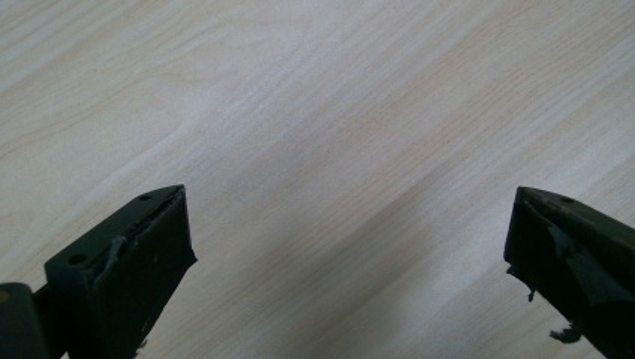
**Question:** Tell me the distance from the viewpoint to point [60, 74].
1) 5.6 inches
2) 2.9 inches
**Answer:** 1)

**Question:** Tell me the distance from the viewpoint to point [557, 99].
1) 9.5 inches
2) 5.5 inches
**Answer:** 2)

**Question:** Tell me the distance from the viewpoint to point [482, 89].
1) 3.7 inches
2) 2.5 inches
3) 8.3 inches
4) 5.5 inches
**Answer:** 4)

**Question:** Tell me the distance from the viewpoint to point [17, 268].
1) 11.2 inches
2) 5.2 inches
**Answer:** 2)

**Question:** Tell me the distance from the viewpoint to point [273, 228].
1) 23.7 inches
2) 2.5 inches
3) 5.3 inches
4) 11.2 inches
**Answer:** 3)

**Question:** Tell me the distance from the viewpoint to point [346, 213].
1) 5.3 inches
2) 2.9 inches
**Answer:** 1)

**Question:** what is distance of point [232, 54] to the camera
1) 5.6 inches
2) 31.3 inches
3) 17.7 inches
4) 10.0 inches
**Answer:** 1)

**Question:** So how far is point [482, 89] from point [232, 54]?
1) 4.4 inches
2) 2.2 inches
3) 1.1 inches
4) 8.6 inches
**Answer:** 1)

